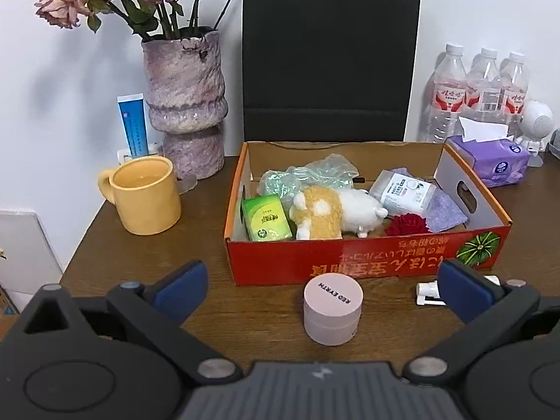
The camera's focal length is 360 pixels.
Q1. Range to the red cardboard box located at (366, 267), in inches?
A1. Around 15.5in.

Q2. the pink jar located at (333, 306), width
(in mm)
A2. Around 53mm, I'd say.

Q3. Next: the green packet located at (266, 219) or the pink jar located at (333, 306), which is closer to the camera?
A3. It's the pink jar.

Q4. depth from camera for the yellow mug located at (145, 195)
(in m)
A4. Somewhere near 0.431m.

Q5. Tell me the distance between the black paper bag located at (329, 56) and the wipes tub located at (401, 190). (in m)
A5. Close to 0.216m.

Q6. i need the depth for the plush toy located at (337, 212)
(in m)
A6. 0.430m, roughly.

